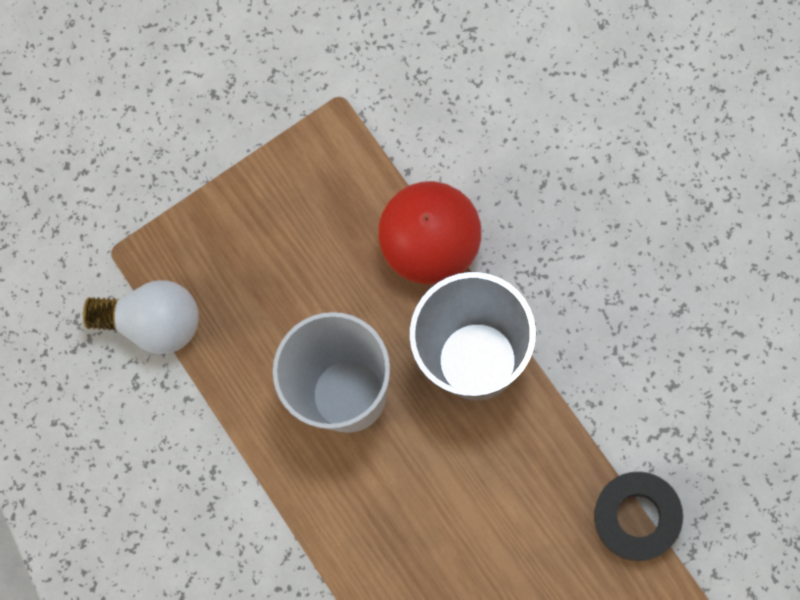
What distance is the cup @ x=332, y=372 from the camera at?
47.0 in
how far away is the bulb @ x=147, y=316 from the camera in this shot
45.8 in
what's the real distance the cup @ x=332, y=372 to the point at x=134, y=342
6.1 in
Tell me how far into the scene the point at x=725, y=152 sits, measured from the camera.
47.8 in
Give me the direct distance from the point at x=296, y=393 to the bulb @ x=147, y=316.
5.2 in
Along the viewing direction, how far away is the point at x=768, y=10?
48.8 in
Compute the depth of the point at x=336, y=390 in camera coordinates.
46.9 in
